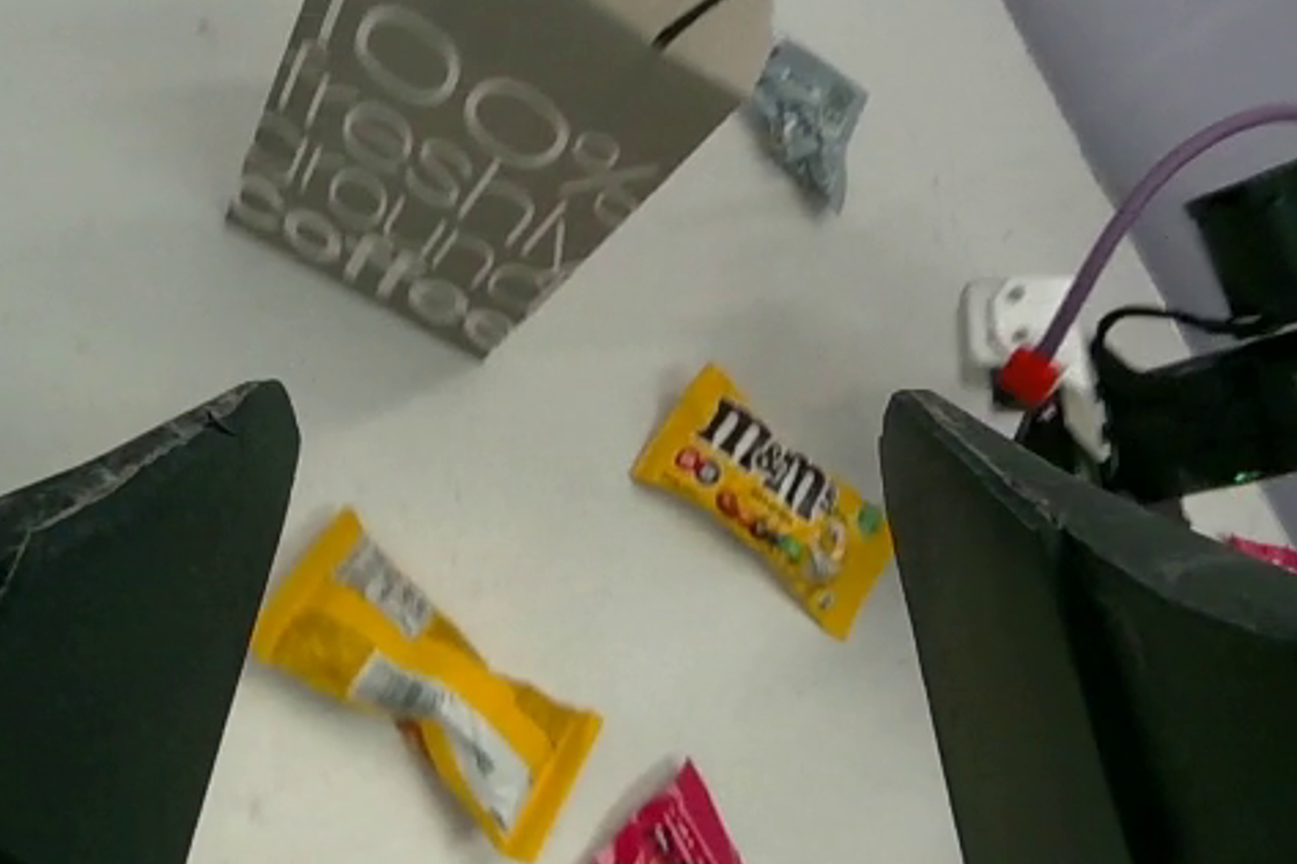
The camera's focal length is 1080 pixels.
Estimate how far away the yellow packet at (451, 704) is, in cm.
39.4
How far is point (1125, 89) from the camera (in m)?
0.797
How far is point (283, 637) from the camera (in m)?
0.377
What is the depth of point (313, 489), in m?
0.427
